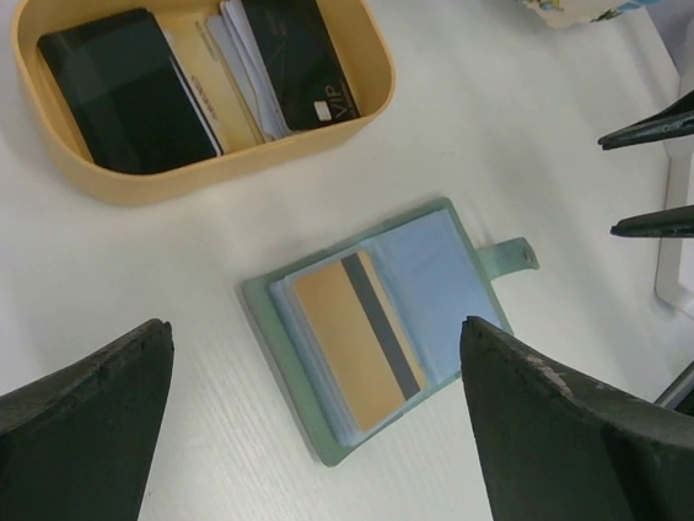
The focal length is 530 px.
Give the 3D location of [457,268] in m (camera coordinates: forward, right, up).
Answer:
(0.340, 0.069, -0.005)

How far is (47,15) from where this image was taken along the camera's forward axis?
234mm

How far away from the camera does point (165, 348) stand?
0.448 feet

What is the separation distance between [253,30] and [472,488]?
0.289m

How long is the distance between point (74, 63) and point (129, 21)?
35 millimetres

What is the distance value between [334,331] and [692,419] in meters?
0.207

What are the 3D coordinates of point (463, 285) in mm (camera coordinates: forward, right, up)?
(339, 73, -16)

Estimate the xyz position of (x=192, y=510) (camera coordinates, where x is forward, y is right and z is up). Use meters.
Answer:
(0.238, -0.071, -0.115)

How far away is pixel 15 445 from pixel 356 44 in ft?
0.976

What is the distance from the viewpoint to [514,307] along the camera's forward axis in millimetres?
365

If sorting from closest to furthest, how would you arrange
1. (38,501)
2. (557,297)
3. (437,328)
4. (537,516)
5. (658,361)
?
(38,501) < (537,516) < (437,328) < (557,297) < (658,361)

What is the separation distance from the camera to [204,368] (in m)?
0.256

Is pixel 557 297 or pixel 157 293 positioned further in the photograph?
pixel 557 297

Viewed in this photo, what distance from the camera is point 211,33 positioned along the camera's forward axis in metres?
0.286

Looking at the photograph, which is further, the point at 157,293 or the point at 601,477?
the point at 157,293

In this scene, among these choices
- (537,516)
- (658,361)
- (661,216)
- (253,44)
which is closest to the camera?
(537,516)

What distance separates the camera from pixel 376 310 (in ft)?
0.973

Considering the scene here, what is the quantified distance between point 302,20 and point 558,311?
0.260 metres

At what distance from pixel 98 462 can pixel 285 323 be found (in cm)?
17.5

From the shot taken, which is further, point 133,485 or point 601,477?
point 133,485

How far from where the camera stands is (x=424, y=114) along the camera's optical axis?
1.208 ft

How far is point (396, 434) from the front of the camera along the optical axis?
298 mm

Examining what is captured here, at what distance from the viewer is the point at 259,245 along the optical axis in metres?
0.286
